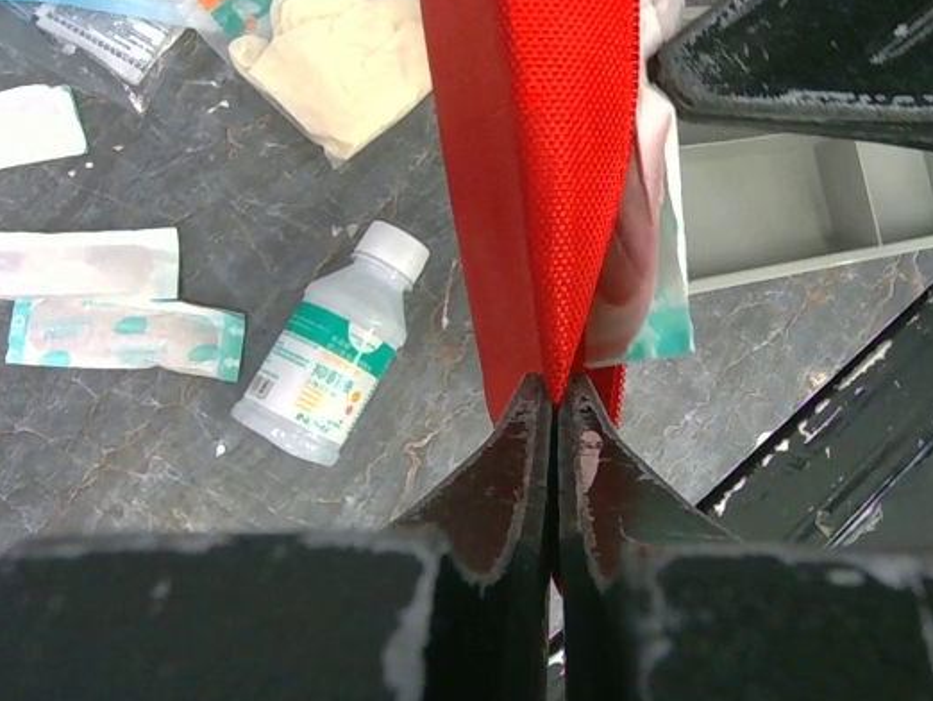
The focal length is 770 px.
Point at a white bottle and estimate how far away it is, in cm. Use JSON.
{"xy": [324, 365], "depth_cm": 30.1}
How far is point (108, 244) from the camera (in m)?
0.318
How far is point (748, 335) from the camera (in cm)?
41.6
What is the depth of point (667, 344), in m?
0.137
